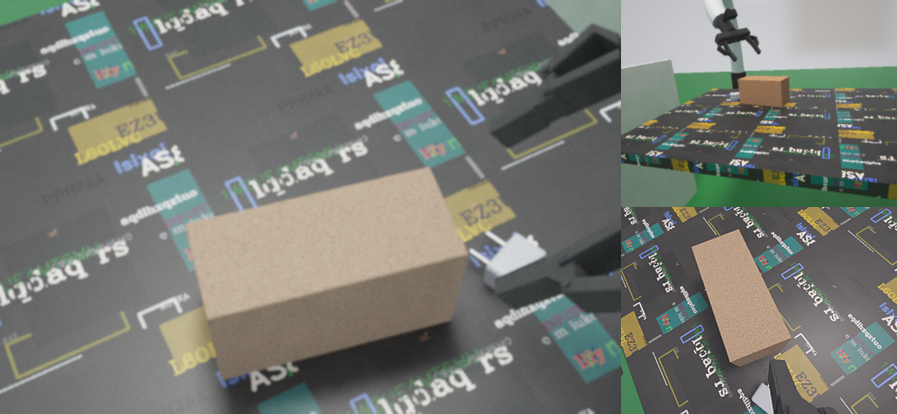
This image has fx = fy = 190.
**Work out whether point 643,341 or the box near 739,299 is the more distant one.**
point 643,341

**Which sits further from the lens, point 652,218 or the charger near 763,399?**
point 652,218

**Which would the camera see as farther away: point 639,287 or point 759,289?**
point 639,287

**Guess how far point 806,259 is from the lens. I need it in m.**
~0.320 metres

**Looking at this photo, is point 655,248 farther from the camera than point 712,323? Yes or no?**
yes

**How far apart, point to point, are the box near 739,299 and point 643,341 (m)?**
~0.185 metres

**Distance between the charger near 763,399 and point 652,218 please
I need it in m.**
~0.396 metres

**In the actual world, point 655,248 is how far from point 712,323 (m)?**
~0.194 metres

